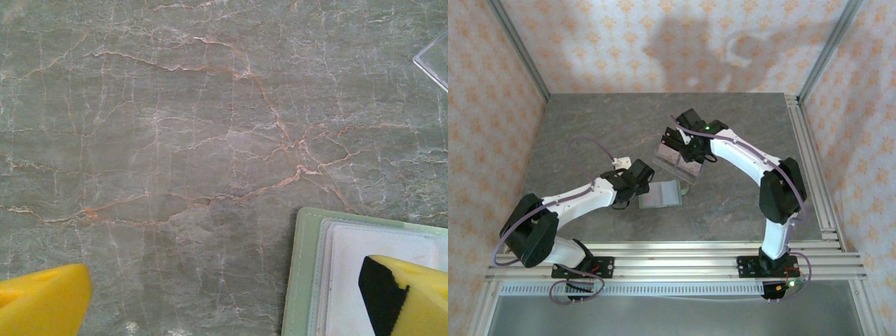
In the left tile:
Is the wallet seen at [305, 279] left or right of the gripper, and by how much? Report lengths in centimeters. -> Probably 4.3cm right.
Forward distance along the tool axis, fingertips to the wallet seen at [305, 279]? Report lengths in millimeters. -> Around 36mm forward.
